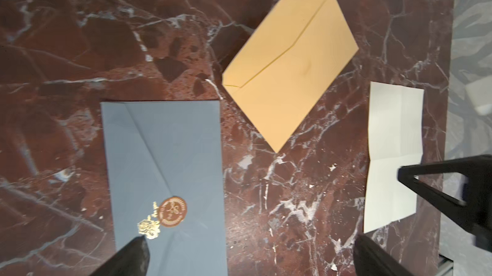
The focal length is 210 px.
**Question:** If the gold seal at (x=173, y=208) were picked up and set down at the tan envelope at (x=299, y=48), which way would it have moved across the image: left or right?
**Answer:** right

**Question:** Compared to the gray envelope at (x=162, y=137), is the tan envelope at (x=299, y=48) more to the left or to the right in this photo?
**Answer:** right

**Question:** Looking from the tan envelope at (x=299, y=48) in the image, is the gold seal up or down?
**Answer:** down

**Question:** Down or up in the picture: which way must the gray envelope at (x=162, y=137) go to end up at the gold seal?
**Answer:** down

